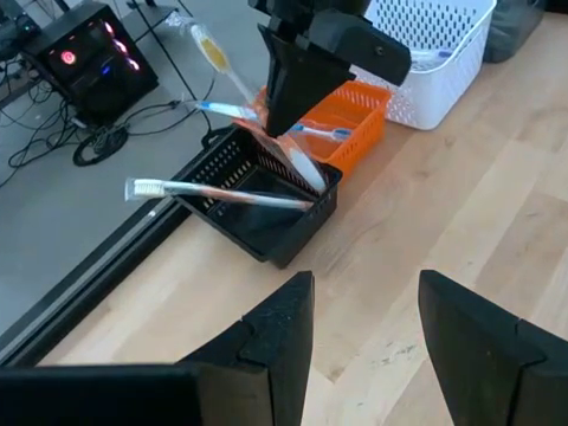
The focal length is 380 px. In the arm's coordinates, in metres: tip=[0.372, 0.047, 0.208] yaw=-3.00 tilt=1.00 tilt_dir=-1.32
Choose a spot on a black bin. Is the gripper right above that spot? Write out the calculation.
Black bin: at (257, 194)
Where the gripper would land: (395, 416)
Offset right in the image ~ -0.118 m
Offset up in the image ~ 0.205 m
Image right, in the arm's axes = (cos(yaw), sin(yaw)) = (cos(-3.00), sin(-3.00)) = (-0.990, -0.141)
Image up, in the arm's axes = (-sin(yaw), cos(yaw)) = (0.141, -0.990)
Move = offset right * image right + offset up * image up = -0.118 * (-0.990, -0.141) + 0.205 * (0.141, -0.990) = (0.146, -0.186) m
New position = tip + move = (0.372, 0.047) + (0.146, -0.186) = (0.518, -0.139) m
Distance to move = sqrt(0.146**2 + (-0.186)**2) = 0.236 m
Lined up (within 0.02 m)? 0.236 >= 0.02, so no
